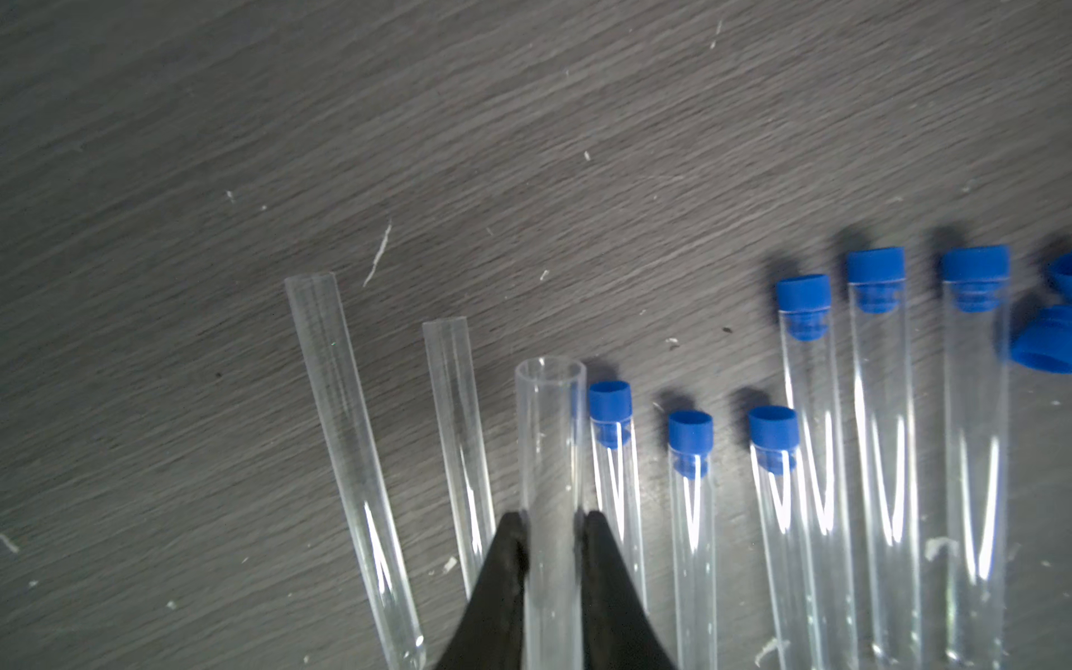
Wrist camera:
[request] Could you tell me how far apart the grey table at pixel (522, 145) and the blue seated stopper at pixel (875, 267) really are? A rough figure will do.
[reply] 13 cm.
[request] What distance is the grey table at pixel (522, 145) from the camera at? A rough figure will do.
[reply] 13 cm.
